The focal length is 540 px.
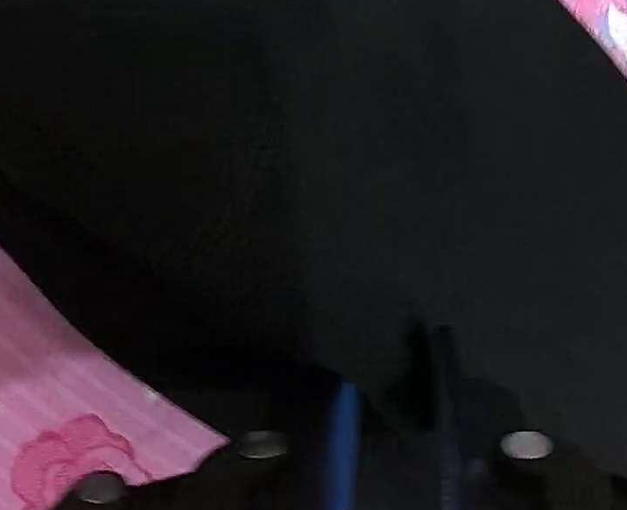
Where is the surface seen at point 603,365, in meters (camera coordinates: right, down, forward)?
(0.106, 0.044, 0.178)

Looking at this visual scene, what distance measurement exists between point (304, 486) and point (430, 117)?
11.8cm

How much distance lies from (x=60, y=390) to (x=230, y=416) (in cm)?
4.2

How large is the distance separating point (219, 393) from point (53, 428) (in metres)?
0.042

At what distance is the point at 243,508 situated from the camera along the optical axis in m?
0.068

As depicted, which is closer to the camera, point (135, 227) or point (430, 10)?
point (135, 227)

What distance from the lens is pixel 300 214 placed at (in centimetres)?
13.3

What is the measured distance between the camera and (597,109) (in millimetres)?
197

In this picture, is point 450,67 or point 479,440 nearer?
point 479,440

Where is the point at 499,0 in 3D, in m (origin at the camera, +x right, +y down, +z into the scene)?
(0.071, -0.099, 0.186)

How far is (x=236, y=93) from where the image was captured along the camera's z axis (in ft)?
0.417

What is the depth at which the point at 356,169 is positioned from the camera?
0.467ft

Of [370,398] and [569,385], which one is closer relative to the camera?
[370,398]

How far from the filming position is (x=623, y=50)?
26.3 centimetres

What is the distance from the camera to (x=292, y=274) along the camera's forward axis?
131 millimetres

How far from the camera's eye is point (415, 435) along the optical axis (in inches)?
5.56

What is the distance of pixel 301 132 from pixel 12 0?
8.2 centimetres

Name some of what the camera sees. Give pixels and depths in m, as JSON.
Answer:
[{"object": "black pants", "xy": [362, 122], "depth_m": 0.145}]
